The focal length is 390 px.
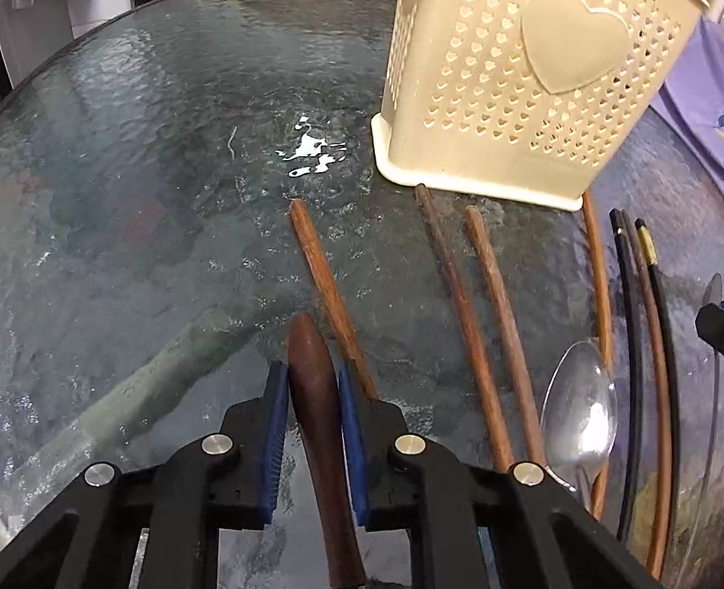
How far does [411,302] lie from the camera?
15.9 centimetres

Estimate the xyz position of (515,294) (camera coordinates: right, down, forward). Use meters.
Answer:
(0.072, 0.001, 0.171)

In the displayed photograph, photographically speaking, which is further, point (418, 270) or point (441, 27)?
point (418, 270)

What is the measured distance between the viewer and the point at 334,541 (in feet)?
0.31

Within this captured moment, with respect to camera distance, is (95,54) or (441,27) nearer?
(441,27)

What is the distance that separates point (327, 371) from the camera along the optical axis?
0.12 meters

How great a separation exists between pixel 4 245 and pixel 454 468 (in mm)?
216

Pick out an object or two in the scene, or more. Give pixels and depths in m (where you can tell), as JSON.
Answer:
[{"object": "glass table", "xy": [114, 200]}, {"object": "clear spoon", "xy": [579, 409]}, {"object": "wooden-handled utensil", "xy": [317, 415], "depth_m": 0.112}]

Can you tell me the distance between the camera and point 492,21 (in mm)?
116

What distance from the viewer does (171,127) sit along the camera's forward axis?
0.19 m

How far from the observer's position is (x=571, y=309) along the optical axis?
0.17m

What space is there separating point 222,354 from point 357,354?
4.9 cm

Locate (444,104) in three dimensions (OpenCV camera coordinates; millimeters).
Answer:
(38, -83, 154)

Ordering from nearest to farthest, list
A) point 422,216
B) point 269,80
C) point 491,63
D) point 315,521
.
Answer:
point 315,521
point 491,63
point 422,216
point 269,80

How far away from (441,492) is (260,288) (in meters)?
0.11

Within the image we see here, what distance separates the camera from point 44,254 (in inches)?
5.37

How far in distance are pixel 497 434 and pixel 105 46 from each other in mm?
417

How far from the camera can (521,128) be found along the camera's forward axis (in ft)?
0.54
